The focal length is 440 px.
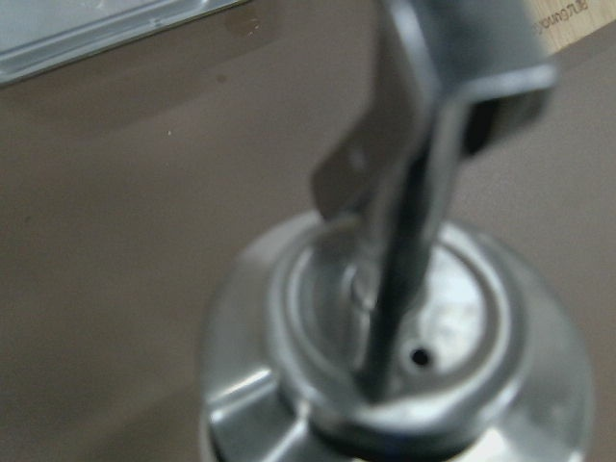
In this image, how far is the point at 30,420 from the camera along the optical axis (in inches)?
10.31

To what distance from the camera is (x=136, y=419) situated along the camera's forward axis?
0.279 m

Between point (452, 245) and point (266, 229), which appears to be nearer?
point (452, 245)

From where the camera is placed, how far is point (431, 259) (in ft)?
0.375

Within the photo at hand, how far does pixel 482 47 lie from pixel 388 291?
0.201 feet

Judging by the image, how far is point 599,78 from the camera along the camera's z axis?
385 millimetres

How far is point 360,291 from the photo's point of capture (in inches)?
4.64

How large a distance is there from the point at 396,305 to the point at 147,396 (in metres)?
0.225

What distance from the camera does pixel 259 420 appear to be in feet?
0.376

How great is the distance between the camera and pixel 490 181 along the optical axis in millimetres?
353

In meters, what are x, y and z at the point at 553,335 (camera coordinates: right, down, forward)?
(0.099, 0.043, 0.180)

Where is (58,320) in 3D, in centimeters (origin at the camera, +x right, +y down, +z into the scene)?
(-15.1, 5.4, 26.7)

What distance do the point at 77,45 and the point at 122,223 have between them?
0.104m

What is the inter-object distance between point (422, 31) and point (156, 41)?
10.11 inches

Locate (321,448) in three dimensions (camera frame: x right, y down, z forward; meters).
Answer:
(0.003, 0.054, 0.111)

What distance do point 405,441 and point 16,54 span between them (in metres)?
0.257

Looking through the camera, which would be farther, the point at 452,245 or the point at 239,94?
the point at 239,94

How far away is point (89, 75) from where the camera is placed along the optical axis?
0.272 m

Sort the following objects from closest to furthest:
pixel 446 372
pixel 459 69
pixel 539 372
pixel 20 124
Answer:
pixel 459 69 < pixel 446 372 < pixel 539 372 < pixel 20 124

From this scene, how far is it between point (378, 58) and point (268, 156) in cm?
22.6

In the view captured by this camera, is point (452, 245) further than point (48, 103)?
No

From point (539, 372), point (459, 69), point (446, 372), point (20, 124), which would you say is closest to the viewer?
point (459, 69)

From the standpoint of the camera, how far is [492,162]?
354 millimetres
